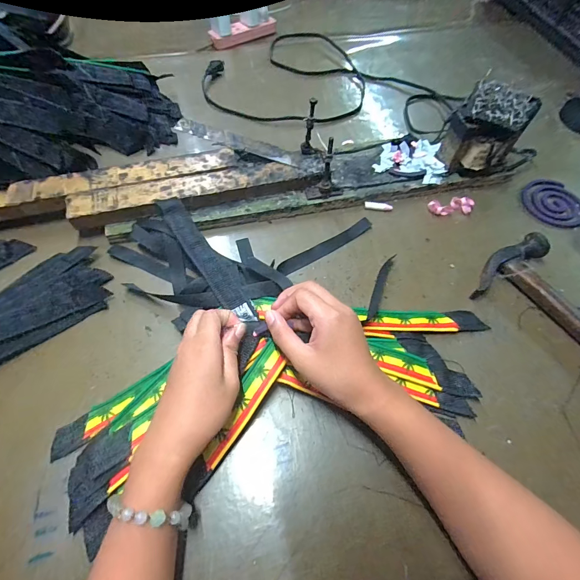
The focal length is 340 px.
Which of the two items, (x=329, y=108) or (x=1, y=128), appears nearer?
(x=1, y=128)

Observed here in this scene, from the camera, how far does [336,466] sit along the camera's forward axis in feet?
1.016

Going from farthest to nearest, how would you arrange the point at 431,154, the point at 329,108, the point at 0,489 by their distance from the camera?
the point at 329,108, the point at 431,154, the point at 0,489

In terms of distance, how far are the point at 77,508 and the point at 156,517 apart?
104 millimetres

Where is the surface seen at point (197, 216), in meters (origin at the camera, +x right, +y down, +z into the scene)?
(-0.118, -0.093, 0.430)

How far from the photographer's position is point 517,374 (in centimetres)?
35.9

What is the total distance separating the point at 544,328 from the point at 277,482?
333mm

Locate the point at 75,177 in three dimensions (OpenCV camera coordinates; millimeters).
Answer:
(-271, -142, 427)

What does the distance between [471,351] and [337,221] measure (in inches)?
8.93

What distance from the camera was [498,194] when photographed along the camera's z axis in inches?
19.52

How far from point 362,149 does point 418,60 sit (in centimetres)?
36.0

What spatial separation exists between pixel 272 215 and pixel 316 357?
235 mm

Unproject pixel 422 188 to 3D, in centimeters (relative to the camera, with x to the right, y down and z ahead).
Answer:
(18.9, -14.5, 48.1)

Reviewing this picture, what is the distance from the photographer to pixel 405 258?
1.406 ft

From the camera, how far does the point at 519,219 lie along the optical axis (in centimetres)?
47.9

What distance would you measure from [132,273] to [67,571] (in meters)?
0.278

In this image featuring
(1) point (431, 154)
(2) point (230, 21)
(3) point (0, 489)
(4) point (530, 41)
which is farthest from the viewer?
(4) point (530, 41)

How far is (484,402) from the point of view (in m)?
0.339

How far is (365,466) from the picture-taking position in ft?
1.016

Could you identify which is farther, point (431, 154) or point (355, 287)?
point (431, 154)

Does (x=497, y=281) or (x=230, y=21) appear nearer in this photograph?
(x=497, y=281)

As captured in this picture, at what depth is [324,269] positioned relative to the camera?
419 millimetres

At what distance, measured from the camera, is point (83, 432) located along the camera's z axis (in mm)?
315
